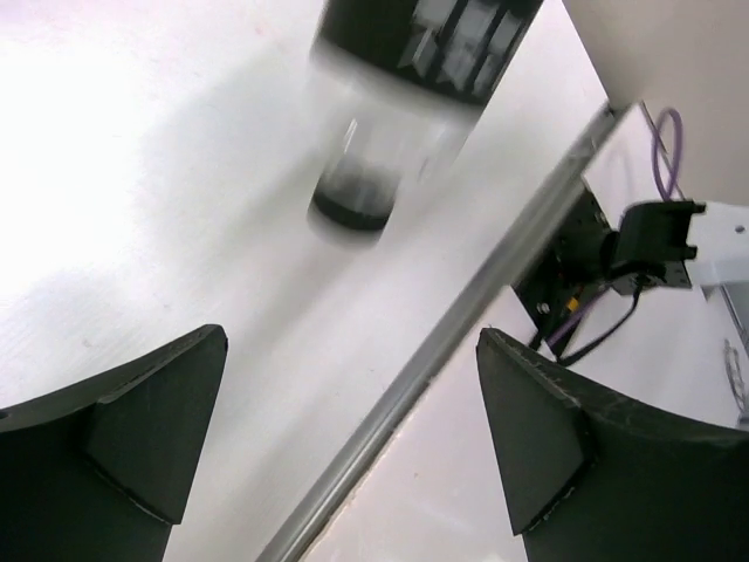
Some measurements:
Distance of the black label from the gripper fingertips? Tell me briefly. roughly 14.4 cm
